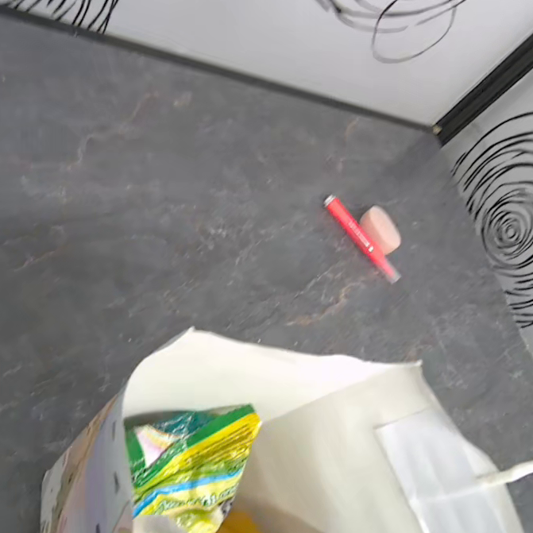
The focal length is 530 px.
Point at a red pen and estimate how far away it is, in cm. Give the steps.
Location: (333, 204)
Edges: (326, 197), (396, 280)
Apparent size = √((396 - 326)² + (280 - 197)²) = 109 px
True size ≈ 13.4 cm
Distance from the camera = focal length · true size / apparent size = 530 · 13.4 / 109 = 65.2 cm
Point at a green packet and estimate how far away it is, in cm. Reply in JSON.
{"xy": [190, 449], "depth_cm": 29.6}
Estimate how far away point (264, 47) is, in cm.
71.9
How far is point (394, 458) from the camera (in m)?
0.27
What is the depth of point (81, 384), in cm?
43.0
